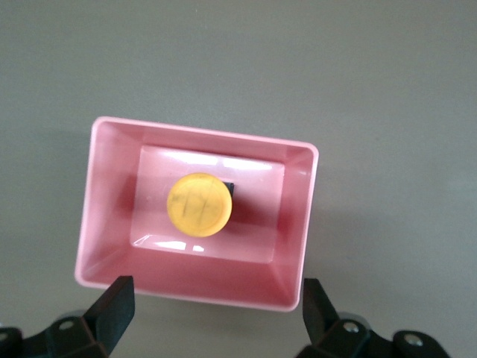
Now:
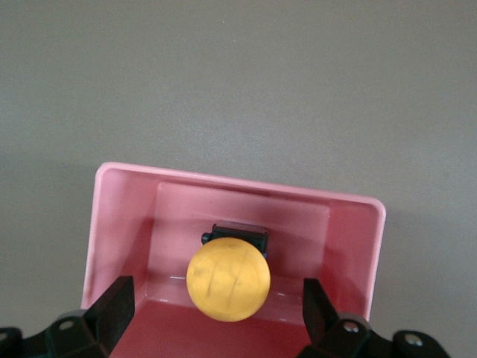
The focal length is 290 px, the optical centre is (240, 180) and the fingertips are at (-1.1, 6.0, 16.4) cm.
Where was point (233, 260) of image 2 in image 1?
[203, 187]
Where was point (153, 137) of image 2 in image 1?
[136, 107]
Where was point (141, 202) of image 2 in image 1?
[127, 159]
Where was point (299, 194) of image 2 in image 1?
[257, 141]
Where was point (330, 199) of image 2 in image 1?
[282, 148]
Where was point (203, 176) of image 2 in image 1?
[180, 127]
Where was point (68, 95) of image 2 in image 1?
[60, 70]
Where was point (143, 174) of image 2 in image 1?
[131, 129]
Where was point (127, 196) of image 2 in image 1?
[116, 149]
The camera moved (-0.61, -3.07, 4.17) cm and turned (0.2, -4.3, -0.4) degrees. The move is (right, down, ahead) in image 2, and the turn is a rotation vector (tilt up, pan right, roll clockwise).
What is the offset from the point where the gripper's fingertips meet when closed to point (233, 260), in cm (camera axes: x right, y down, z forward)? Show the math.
In image 1: (203, 187)
Lens distortion: small
Corrected for the turn = (203, 187) rotated by (-0.2, 4.3, 0.4) degrees = (225, 188)
Disparity in y = 188 − 260 = -72 px
Pixels from centre = 188 − 180 = 8 px
Depth = (focal length × move down − pixels from centre × move ahead) ÷ disparity = (290 × (-3.07) − 8 × 4.17) ÷ (-72) = (-890.3 − 33.36) ÷ (-72) = -923.66 ÷ (-72) = 12.8 cm
Right of the camera = (x − centre x) × depth ÷ focal length = (233 − 240) × 12.8 ÷ 290 = -0.3 cm
Down from the camera = (y − centre y) × depth ÷ focal length = (260 − 180) × 12.8 ÷ 290 = 3.5 cm
Offset = (right, down, depth) − fingertips = (-0.3, 3.5, 12.8) − (-1.1, 6.0, 16.4) = (0.8, -2.5, -3.6) cm
Between the fingers? no
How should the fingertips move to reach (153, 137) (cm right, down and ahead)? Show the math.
In image 1: (136, 107)
Lens distortion: small
Corrected for the turn = (136, 107) rotated by (-0.2, 4.3, 0.4) degrees = (161, 109)
Disparity in y = 109 − 137 = -28 px
Pixels from centre = 109 − 180 = -71 px
Depth = (focal length × move down − pixels from centre × move ahead) ÷ disparity = (290 × (-3.07) − (-71) × 4.17) ÷ (-28) = (-890.3 − (-296.07)) ÷ (-28) = -594.23 ÷ (-28) = 21.2 cm
Right of the camera = (x − centre x) × depth ÷ focal length = (153 − 240) × 21.2 ÷ 290 = -6.4 cm
Down from the camera = (y − centre y) × depth ÷ focal length = (137 − 180) × 21.2 ÷ 290 = -3.1 cm
Offset = (right, down, depth) − fingertips = (-6.4, -3.1, 21.2) − (-1.1, 6.0, 16.4) = (-5.3, -9.1, 4.8) cm
Between the fingers? no
